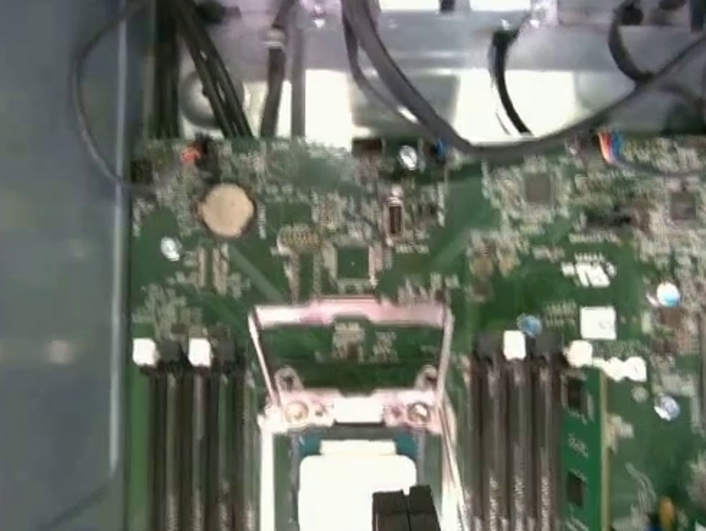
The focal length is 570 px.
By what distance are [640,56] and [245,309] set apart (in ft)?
0.651

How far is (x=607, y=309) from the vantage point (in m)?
0.221

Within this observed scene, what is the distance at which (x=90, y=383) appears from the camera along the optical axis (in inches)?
7.96

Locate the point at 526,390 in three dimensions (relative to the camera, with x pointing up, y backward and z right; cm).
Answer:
(-4.8, -21.5, 6.6)

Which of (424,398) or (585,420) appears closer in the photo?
(585,420)

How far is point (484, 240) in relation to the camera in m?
0.225

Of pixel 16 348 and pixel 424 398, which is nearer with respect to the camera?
pixel 16 348

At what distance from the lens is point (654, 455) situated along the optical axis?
8.48 inches

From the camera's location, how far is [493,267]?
22.4cm

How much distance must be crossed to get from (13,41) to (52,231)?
55mm

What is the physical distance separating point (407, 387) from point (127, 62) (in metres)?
0.170

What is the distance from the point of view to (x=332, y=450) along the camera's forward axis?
21.4 cm

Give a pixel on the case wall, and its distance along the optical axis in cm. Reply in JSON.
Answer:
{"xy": [16, 289], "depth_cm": 16.1}

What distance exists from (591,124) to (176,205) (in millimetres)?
165

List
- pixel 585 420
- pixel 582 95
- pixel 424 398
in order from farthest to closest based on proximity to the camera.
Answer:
pixel 582 95 → pixel 424 398 → pixel 585 420

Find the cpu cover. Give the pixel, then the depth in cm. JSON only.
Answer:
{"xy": [346, 316], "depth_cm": 22.0}

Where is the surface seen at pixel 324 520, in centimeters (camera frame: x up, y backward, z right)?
(-9.5, -21.1, -1.0)

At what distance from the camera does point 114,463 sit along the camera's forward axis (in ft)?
0.710

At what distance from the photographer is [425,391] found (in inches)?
8.56
